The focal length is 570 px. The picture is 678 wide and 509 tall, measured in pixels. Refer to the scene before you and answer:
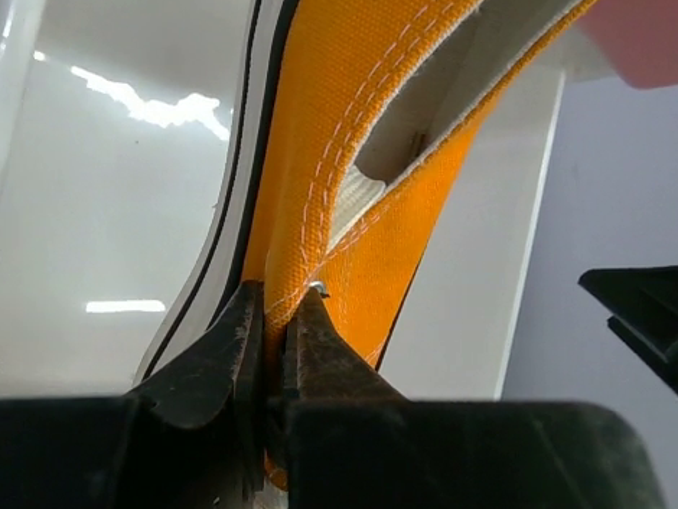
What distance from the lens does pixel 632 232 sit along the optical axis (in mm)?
782

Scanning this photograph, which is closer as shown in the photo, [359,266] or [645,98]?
[359,266]

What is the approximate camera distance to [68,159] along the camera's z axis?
1.100 ft

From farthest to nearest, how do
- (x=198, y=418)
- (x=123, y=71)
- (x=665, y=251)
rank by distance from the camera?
(x=665, y=251) → (x=123, y=71) → (x=198, y=418)

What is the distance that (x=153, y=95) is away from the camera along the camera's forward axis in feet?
1.068

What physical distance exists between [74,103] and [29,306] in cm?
13.4

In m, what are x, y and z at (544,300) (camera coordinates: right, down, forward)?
(0.297, 0.066, 0.840)

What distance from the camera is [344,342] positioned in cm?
10.3

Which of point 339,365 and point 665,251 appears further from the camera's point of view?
point 665,251

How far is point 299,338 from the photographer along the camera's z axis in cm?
10.5

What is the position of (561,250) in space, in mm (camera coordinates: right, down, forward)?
(321, -7, 835)

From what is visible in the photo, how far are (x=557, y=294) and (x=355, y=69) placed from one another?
0.794m

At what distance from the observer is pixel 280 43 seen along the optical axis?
0.119 meters

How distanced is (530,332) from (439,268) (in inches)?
21.05

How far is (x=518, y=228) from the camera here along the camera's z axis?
0.338 meters

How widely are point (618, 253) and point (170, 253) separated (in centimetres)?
62.6

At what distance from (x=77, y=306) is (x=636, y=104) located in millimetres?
777

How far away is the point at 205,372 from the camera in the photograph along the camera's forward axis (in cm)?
8.8

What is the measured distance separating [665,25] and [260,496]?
9.96 inches

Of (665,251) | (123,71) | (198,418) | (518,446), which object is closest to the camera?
(518,446)

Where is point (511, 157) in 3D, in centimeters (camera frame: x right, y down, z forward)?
(10.4, -5.9, 34.6)

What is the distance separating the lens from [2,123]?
12.4 centimetres

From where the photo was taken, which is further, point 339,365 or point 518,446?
point 339,365
